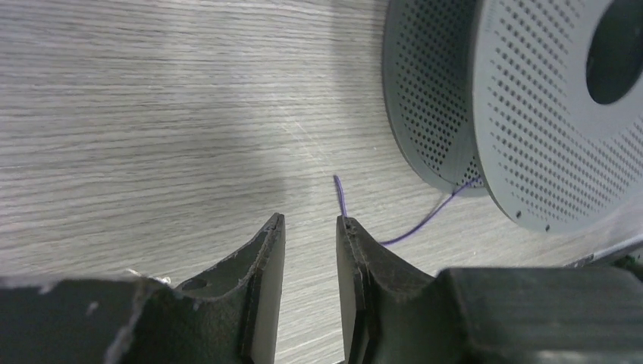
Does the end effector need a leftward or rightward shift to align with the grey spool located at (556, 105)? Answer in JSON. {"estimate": "right"}
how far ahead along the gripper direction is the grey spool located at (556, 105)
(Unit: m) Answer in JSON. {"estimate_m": 0.043}
